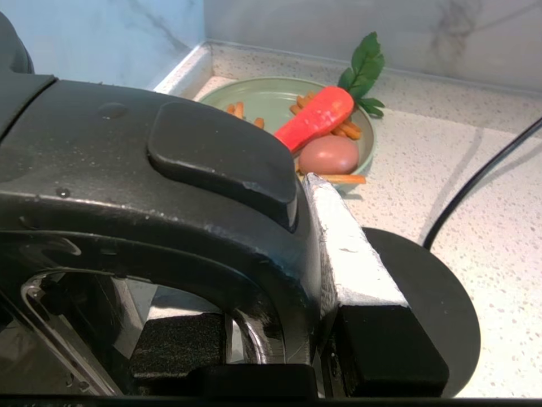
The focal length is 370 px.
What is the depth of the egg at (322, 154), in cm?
33.9
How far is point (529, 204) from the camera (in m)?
0.336
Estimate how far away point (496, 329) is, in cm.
25.9
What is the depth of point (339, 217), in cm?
10.1
